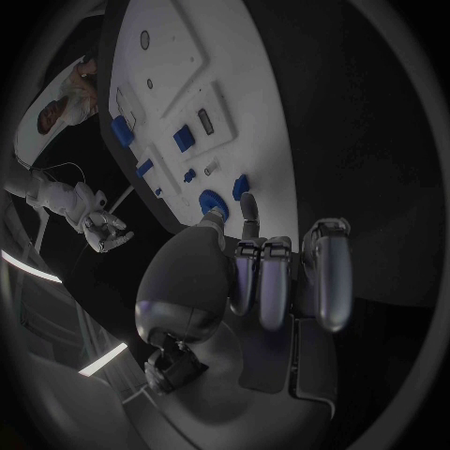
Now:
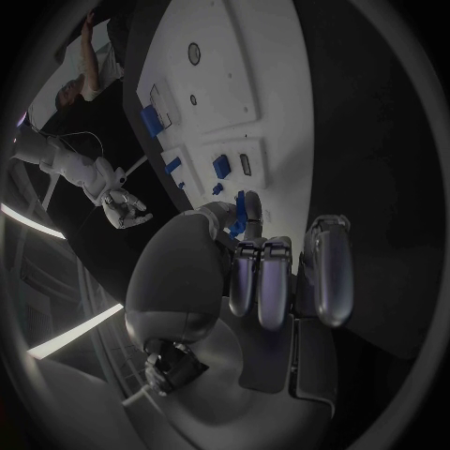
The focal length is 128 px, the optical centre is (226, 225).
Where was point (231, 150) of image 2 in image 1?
[189, 114]
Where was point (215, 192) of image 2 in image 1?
[186, 179]
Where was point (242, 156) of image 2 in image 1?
[200, 112]
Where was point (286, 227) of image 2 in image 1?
[270, 184]
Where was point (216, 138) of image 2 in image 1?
[176, 114]
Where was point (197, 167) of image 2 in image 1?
[168, 162]
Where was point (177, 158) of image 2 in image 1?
[149, 160]
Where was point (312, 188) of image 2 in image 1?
[285, 112]
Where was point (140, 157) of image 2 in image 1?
[125, 188]
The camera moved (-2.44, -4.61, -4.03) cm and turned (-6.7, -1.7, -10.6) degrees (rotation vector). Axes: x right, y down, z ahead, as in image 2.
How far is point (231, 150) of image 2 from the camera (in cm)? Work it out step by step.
Same point in image 1: (189, 114)
Lens distortion: too large to triangulate
Estimated depth ≈ 15.2 cm
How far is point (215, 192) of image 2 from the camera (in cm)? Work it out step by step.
Same point in image 1: (186, 179)
Lens distortion: too large to triangulate
Estimated depth ≈ 23.3 cm
